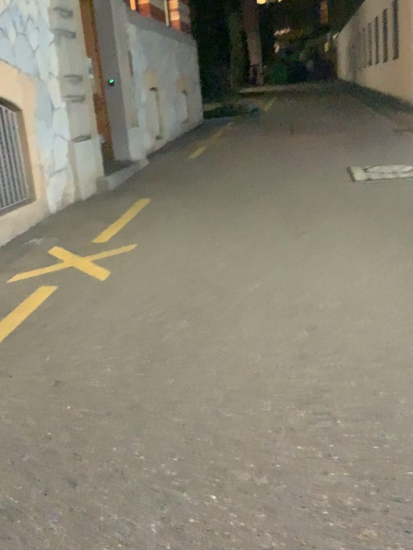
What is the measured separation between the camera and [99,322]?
12.8ft

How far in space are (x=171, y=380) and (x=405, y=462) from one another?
1.20 meters

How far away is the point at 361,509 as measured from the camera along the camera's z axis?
2.17 meters

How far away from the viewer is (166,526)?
7.09ft

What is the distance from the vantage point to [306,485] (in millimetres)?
2305

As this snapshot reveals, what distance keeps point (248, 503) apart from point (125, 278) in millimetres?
2608

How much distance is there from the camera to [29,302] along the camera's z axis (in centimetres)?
431

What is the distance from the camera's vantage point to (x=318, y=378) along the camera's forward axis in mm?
3055

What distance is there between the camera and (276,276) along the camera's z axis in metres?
4.48

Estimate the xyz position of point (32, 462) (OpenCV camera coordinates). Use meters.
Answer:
(-0.71, 0.76, 2.58)

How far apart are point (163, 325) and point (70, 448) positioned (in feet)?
4.16

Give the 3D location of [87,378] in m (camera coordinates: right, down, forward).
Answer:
(-0.61, 0.53, 3.24)

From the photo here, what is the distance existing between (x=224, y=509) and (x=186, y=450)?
0.39m

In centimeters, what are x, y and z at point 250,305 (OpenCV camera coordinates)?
(28, 19, 401)

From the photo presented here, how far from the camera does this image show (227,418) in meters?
2.77

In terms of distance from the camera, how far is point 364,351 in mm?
3292
